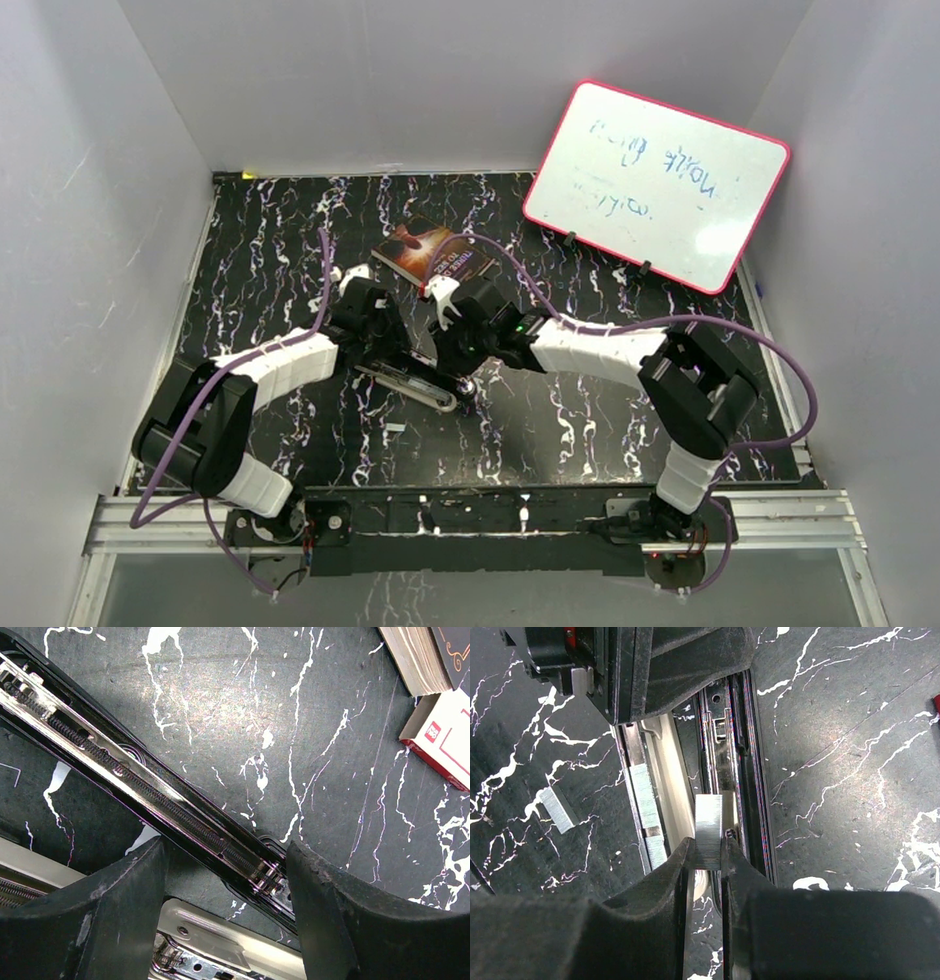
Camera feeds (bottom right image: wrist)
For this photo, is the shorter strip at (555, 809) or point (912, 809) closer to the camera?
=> point (912, 809)
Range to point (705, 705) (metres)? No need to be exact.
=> 0.17 metres
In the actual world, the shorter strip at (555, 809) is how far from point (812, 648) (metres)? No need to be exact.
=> 0.19 metres
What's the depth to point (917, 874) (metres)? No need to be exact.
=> 0.17 metres
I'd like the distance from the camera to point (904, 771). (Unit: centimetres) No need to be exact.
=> 16 centimetres
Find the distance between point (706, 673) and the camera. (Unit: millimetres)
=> 135 millimetres
